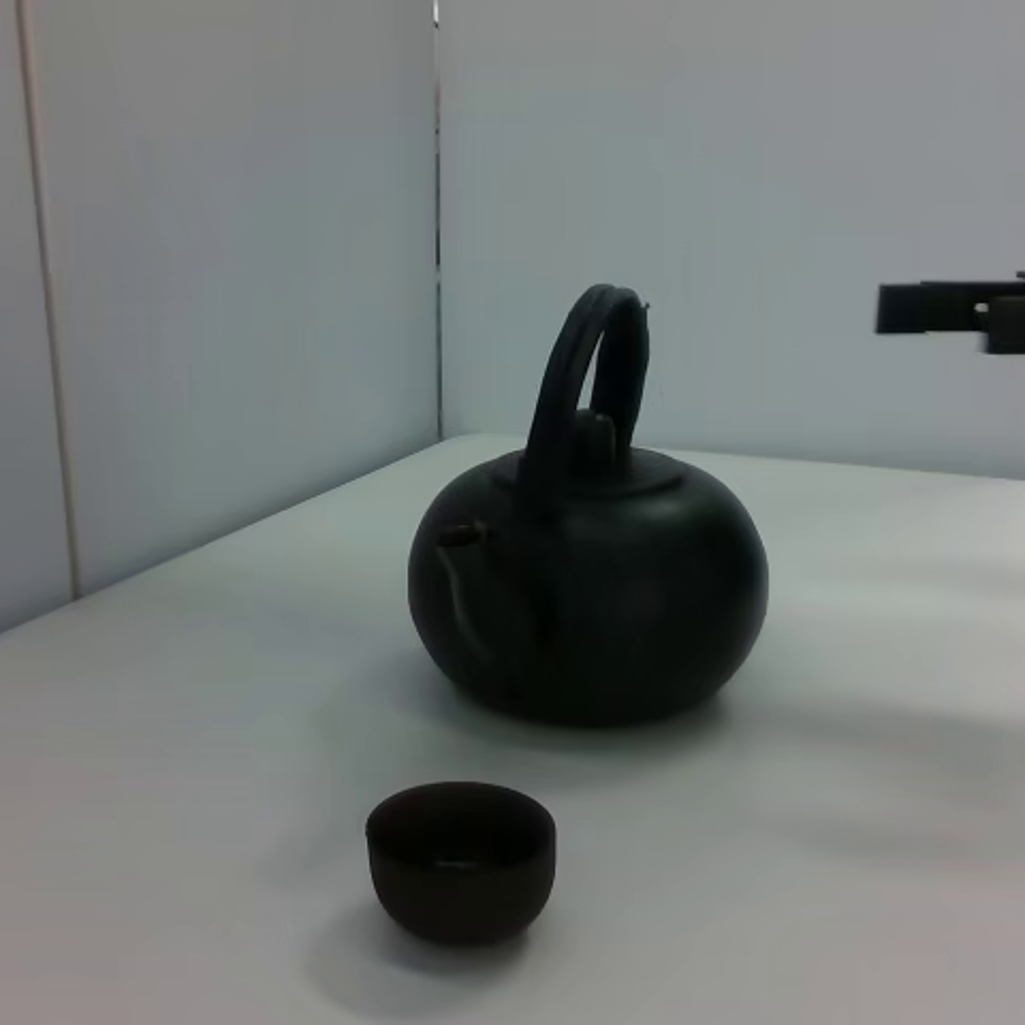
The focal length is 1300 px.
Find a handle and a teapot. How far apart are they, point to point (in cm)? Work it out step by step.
Handle: pixel (611, 314), depth: about 45.8 cm
Teapot: pixel (588, 571), depth: about 43.8 cm
Offset across the image: about 9.0 cm
Depth offset = 45.8 - 43.8 = 2.0 cm
Total distance = sqrt(offset across the image^2 + depth offset^2) = sqrt(9.0^2 + 2.0^2) = 9.2 cm
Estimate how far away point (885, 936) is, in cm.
34.5
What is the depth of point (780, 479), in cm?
81.5
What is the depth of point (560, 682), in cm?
44.6
